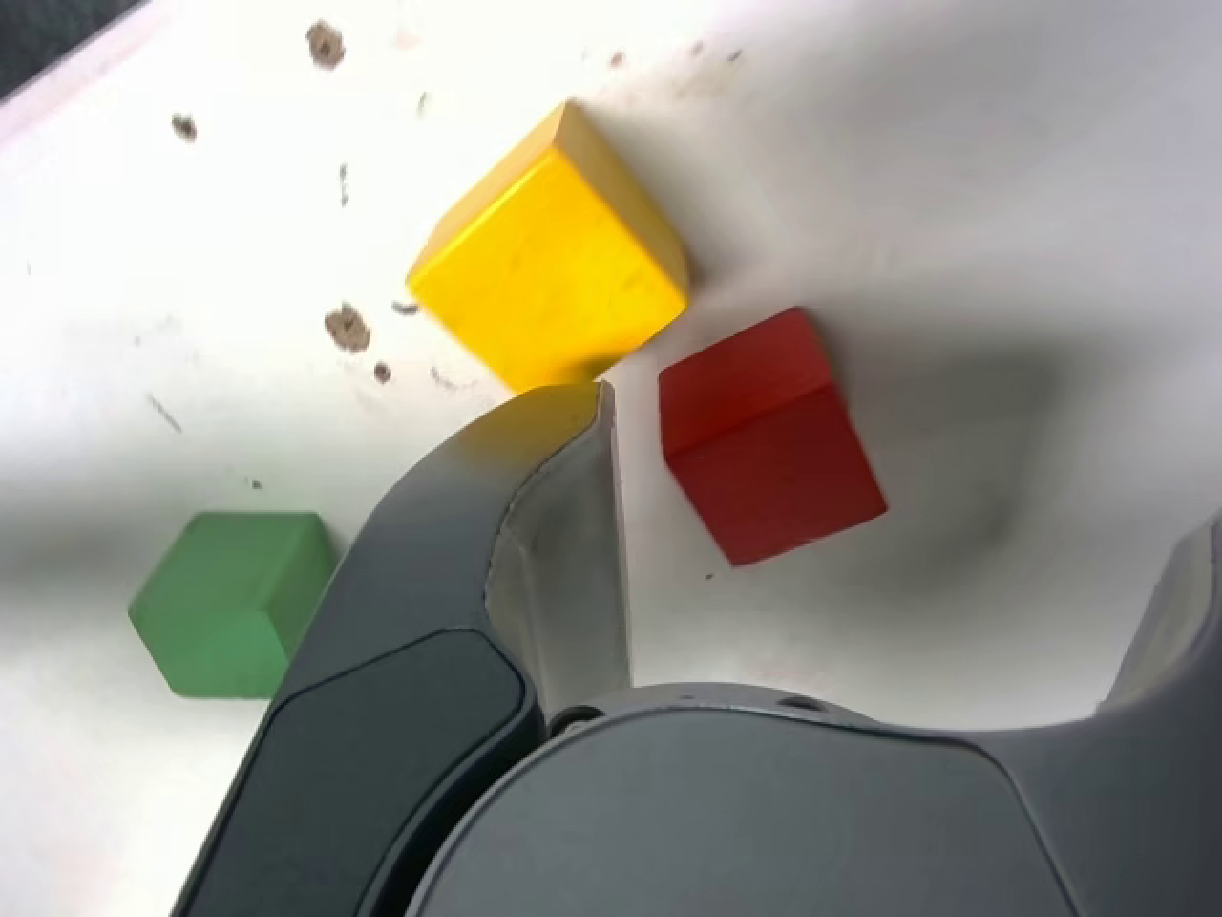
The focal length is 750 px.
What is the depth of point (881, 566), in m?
0.237
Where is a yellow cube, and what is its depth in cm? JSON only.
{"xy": [554, 268], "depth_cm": 13.9}
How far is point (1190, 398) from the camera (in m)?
0.198
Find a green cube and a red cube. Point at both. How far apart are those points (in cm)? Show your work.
Green cube: pixel (222, 612), depth ≈ 20.3 cm
Red cube: pixel (760, 449), depth ≈ 16.3 cm
Gap across the image ≈ 14.5 cm
Depth gap = 20.3 - 16.3 = 4.0 cm
Straight-line distance = √(gap across the image² + depth gap²) = √(14.5² + 4.0²) = 15.0 cm
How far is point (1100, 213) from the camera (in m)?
0.170
